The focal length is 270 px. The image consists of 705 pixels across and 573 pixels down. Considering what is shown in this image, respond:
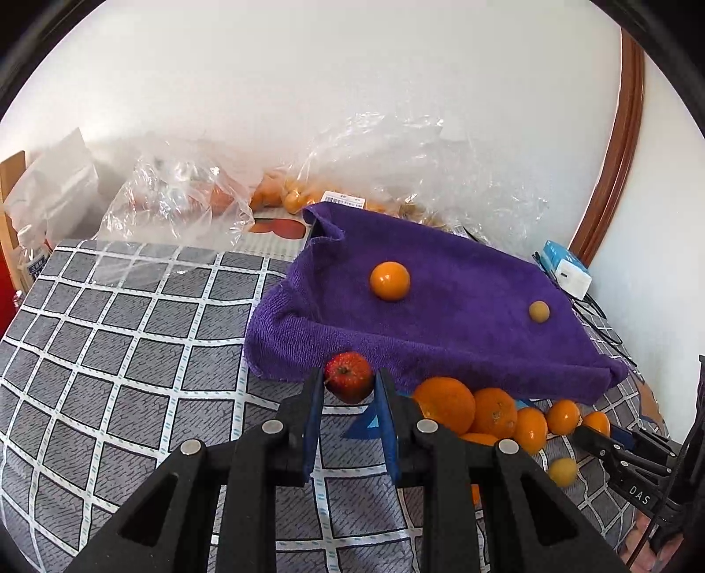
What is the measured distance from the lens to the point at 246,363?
0.497ft

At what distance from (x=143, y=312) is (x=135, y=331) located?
0.063ft

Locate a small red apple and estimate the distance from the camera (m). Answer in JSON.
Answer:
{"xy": [349, 377], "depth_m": 0.111}

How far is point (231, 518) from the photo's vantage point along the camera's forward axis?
4.2 cm

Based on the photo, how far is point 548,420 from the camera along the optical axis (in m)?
0.163

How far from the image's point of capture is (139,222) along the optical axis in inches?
7.95

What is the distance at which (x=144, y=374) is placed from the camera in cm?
12.7

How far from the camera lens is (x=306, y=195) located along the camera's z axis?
33.8 cm

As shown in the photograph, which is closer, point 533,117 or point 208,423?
point 208,423

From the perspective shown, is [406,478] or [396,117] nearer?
[406,478]

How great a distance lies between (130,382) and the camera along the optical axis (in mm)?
119

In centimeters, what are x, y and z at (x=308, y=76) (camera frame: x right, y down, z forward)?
(-6.2, -35.3, 30.0)

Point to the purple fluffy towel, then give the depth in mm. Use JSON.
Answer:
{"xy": [463, 326], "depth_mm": 231}

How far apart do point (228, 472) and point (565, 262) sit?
572 mm

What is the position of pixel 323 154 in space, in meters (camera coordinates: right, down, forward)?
(-0.036, -0.215, 0.339)

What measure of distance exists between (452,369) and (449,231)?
25.3 cm

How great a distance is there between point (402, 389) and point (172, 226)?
0.818ft

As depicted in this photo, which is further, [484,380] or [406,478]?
[484,380]

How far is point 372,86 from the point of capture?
1.050ft
